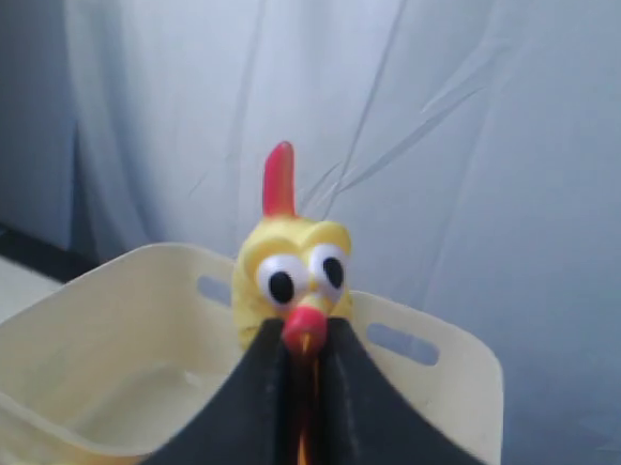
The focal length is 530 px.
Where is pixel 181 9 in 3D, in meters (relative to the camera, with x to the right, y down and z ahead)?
(-0.158, -0.274, 0.641)

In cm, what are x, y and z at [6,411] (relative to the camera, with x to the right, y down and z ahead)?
(-19.5, 11.4, 34.3)

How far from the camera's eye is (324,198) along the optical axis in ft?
2.146

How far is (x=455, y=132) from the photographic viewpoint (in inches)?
22.29

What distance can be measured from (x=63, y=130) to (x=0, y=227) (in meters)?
0.329

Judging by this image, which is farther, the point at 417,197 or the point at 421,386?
the point at 417,197

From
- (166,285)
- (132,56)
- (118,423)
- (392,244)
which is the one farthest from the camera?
(132,56)

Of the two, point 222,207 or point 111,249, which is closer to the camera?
point 222,207

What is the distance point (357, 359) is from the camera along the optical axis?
3.79 inches

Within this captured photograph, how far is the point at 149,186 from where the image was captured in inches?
31.13

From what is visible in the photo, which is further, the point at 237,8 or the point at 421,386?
the point at 237,8

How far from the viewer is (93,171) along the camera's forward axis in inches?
34.73

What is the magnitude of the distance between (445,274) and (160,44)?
0.461 meters

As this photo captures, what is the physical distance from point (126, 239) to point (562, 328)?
0.655 m

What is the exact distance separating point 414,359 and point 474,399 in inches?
3.26

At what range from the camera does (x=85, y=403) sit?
492 mm

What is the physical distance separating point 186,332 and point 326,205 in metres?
0.225

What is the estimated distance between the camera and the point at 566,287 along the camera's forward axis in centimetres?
58.4

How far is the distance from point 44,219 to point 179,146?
44.2cm

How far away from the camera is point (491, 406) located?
0.439 m

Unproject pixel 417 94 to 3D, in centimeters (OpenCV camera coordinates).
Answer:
(11.4, -14.9, 56.6)

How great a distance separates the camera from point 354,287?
68.3 centimetres

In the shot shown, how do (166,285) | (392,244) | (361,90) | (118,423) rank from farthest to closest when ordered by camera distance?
(392,244) > (361,90) > (166,285) > (118,423)
